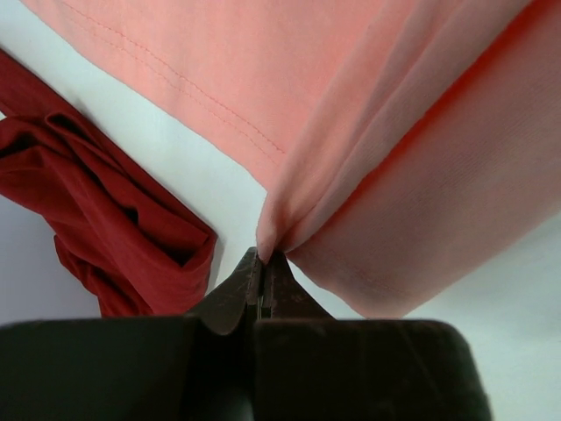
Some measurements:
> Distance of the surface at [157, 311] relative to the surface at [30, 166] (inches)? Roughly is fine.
about 5 in
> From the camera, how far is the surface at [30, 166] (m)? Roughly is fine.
about 0.23 m
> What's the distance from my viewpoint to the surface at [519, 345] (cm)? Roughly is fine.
about 13 cm
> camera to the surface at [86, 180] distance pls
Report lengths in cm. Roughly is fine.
about 22 cm
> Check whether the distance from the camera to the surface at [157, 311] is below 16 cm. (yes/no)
no
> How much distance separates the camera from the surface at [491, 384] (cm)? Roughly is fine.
about 15 cm
